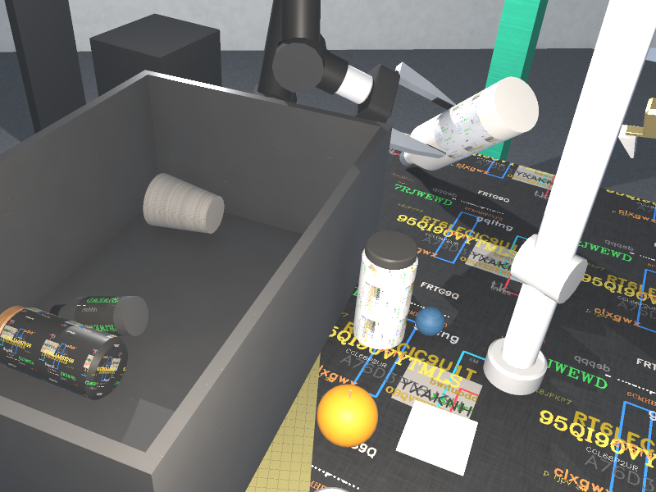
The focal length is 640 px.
* **the jar seen at (384, 289) depth from viewpoint:** 784 millimeters
* **pixel (649, 125) depth estimate:** 844 millimeters
* **true distance the bottle seen at (476, 124) to the cup seen at (181, 205):** 474 millimeters
* **depth at pixel (216, 276):** 943 millimeters
* **the jar seen at (384, 289) → pixel (649, 125) length:** 416 millimeters
* **pixel (374, 251) z-depth:** 775 millimeters
* **the bottle seen at (476, 124) camera depth:** 1003 millimeters
* **pixel (117, 274) ↔ pixel (204, 200) distance:** 167 millimeters
